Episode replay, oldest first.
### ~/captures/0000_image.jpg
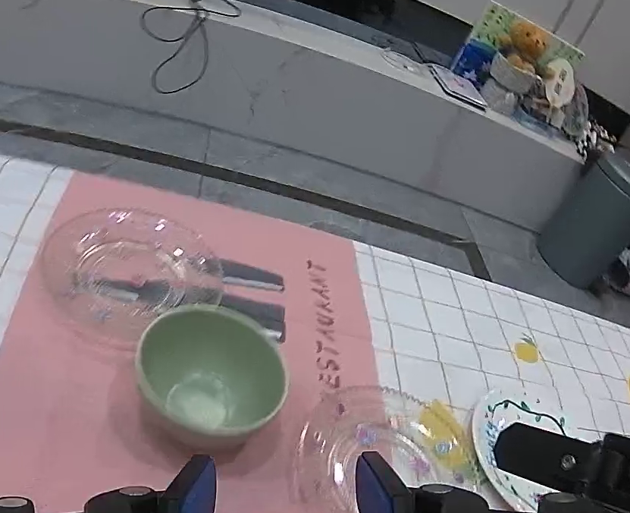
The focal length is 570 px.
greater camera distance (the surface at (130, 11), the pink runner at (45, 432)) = The surface at (130, 11).
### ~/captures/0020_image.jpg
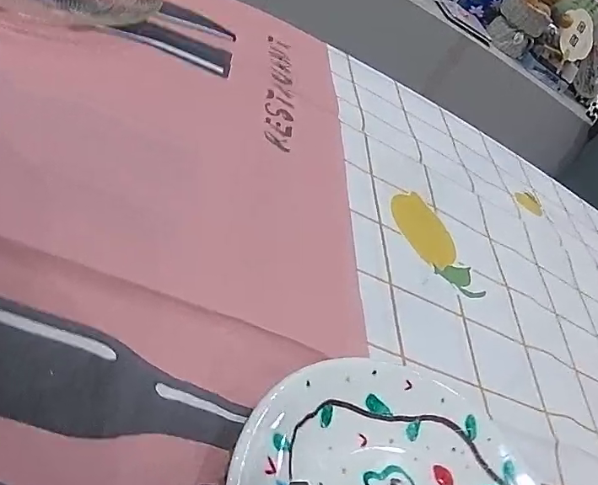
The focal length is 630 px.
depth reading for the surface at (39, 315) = 0.20m.
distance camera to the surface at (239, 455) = 0.18m.
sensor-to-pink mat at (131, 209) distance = 0.26m.
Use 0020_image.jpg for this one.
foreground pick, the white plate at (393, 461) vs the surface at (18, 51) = The white plate at (393, 461).
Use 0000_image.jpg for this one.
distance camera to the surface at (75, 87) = 1.40m.
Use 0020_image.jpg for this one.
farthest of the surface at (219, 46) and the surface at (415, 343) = The surface at (219, 46).
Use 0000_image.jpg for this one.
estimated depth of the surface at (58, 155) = 1.21m.
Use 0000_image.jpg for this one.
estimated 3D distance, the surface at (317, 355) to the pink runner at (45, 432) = 0.23m.
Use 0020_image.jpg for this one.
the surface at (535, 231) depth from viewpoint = 0.48m.
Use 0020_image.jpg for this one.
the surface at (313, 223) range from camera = 0.32m.
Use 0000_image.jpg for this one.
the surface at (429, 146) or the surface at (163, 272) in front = The surface at (163, 272).
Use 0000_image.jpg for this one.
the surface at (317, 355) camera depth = 0.46m.
